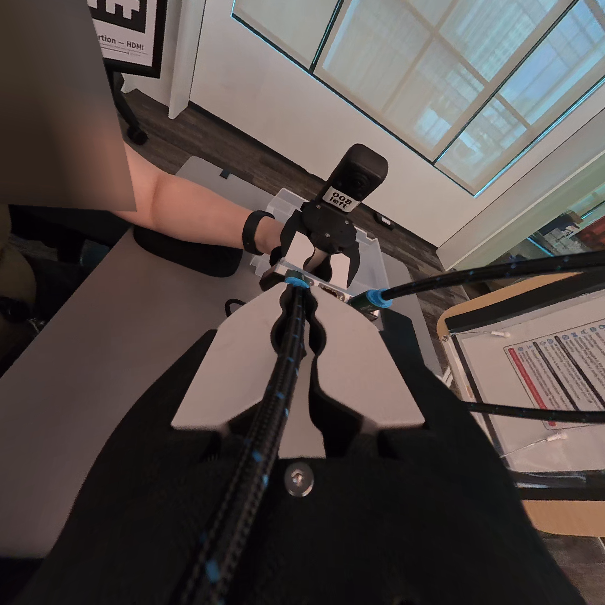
Q1. Can you tell how far the spot at pixel (277, 324) is from the camera? Answer in a sentence.
A1. The spot at pixel (277, 324) appears at a camera distance of 9.9 cm.

Q2. Where along the depth axis is the spot at pixel (463, 332), counting from the camera? Answer in a sentence.
A2. Relative to the camera, the spot at pixel (463, 332) sits at a depth of 47.0 cm.

Q3. Give the depth of the spot at pixel (287, 426) relative to the camera. Answer in a sentence.
A3. Looking through the camera, the spot at pixel (287, 426) is about 38.0 cm away.

Q4. camera to the spot at pixel (495, 25) distance pls
Answer in a sentence.
A4. The estimated depth of the spot at pixel (495, 25) from the camera is 201.9 cm.

Q5. Could you estimate how far the spot at pixel (417, 161) is from the camera? Answer in a sentence.
A5. The depth of the spot at pixel (417, 161) is 271.6 cm.

